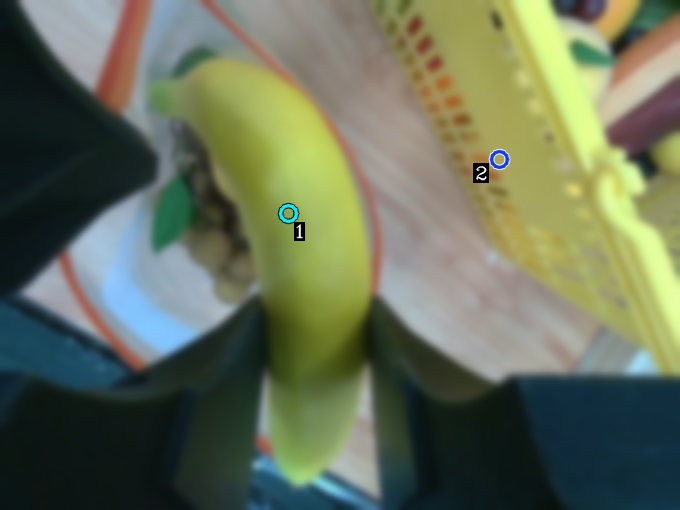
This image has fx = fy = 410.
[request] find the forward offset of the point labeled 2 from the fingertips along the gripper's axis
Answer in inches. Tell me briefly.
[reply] Roughly 5.9 inches.
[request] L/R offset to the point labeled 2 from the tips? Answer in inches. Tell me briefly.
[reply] 4.7 inches to the right or so.
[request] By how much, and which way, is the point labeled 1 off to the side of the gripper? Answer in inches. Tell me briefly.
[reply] 0.3 inches to the left.
